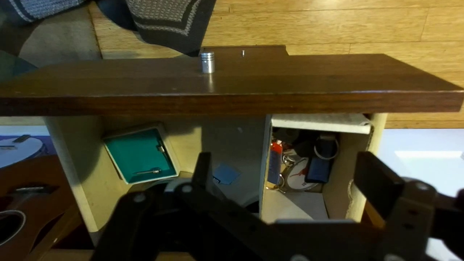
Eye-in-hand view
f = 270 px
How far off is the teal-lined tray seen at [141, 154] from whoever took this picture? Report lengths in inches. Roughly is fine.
13 in
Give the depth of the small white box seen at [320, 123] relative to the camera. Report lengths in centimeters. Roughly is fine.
22 cm
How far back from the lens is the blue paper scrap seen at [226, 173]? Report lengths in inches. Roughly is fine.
14 in
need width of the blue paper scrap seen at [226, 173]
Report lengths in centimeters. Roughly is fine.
3 cm
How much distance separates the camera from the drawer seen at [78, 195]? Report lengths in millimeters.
282 mm
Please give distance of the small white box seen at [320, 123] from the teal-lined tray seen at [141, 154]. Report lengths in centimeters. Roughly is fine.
22 cm
